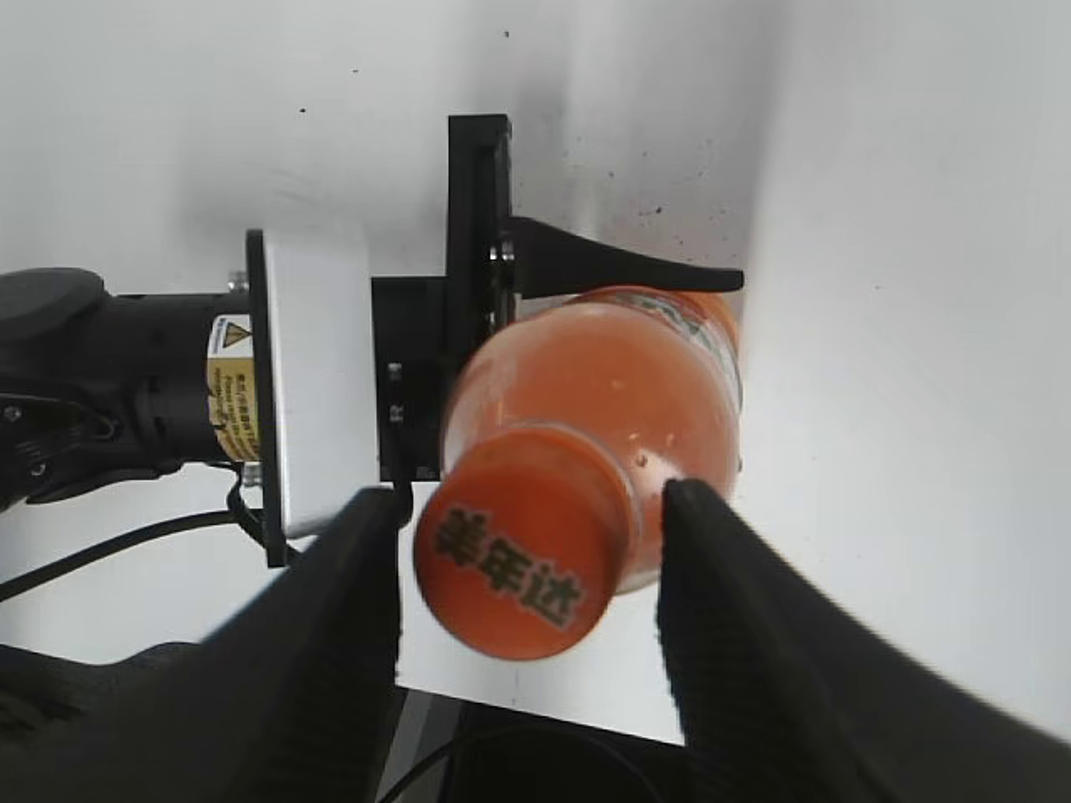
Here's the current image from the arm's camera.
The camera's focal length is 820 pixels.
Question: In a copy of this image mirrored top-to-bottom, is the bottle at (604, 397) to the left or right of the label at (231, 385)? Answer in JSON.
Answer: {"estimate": "right"}

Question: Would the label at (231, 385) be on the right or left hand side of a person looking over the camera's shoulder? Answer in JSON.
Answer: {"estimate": "left"}

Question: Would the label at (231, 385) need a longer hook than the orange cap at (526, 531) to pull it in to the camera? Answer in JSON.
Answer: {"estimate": "yes"}

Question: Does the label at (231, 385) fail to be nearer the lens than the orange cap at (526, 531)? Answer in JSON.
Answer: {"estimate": "yes"}

